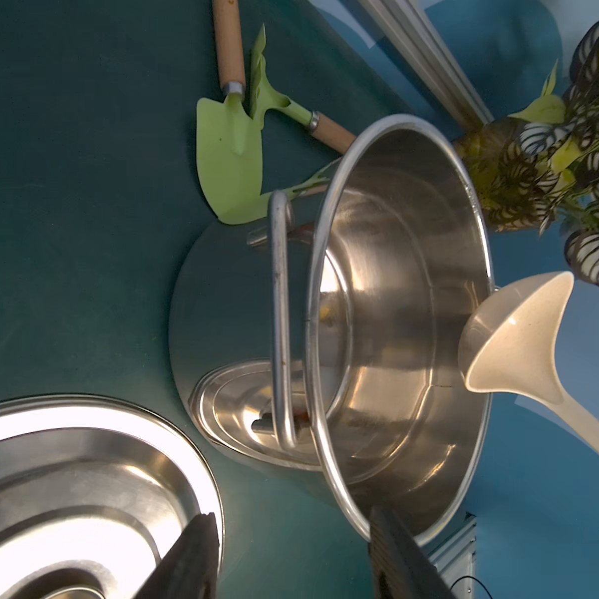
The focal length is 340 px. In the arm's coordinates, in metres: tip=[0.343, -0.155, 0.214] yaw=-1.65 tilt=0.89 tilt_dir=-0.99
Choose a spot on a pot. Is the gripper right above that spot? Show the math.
Pot: at (353, 285)
Where the gripper would land: (100, 393)
Gap right in the picture ~ 0.236 m
Gap up in the picture ~ 0.084 m
Picture right, in the arm's axes = (cos(yaw), sin(yaw)) = (cos(-1.65), sin(-1.65)) = (-0.079, -0.997)
Picture up, in the arm's axes = (-sin(yaw), cos(yaw)) = (0.997, -0.079)
Move = gap right * picture right + gap up * picture up = 0.236 * (-0.079, -0.997) + 0.084 * (0.997, -0.079) = (0.065, -0.242) m
New position = tip + move = (0.343, -0.155) + (0.065, -0.242) = (0.408, -0.397) m
Distance to move = sqrt(0.065**2 + (-0.242)**2) = 0.251 m
Lined up (within 0.02 m)? 0.251 >= 0.02, so no
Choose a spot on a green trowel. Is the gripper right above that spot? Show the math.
Green trowel: at (229, 134)
Where the gripper would land: (100, 393)
Gap right in the picture ~ 0.097 m
Gap up in the picture ~ 0.205 m
Picture right, in the arm's axes = (cos(yaw), sin(yaw)) = (cos(-1.65), sin(-1.65)) = (-0.079, -0.997)
Picture up, in the arm's axes = (-sin(yaw), cos(yaw)) = (0.997, -0.079)
Move = gap right * picture right + gap up * picture up = 0.097 * (-0.079, -0.997) + 0.205 * (0.997, -0.079) = (0.197, -0.113) m
New position = tip + move = (0.343, -0.155) + (0.197, -0.113) = (0.540, -0.268) m
Distance to move = sqrt(0.197**2 + (-0.113)**2) = 0.227 m
Lined up (within 0.02 m)? 0.227 >= 0.02, so no
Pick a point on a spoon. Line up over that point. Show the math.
Spoon: at (506, 348)
Where the gripper would land: (100, 393)
Gap right in the picture ~ 0.193 m
Gap up in the picture ~ 0.030 m
Picture right, in the arm's axes = (cos(yaw), sin(yaw)) = (cos(-1.65), sin(-1.65)) = (-0.079, -0.997)
Picture up, in the arm's axes = (-sin(yaw), cos(yaw)) = (0.997, -0.079)
Move = gap right * picture right + gap up * picture up = 0.193 * (-0.079, -0.997) + 0.030 * (0.997, -0.079) = (0.015, -0.195) m
New position = tip + move = (0.343, -0.155) + (0.015, -0.195) = (0.358, -0.350) m
Distance to move = sqrt(0.015**2 + (-0.195)**2) = 0.196 m
Already lined up (within 0.02 m)? 0.196 >= 0.02, so no
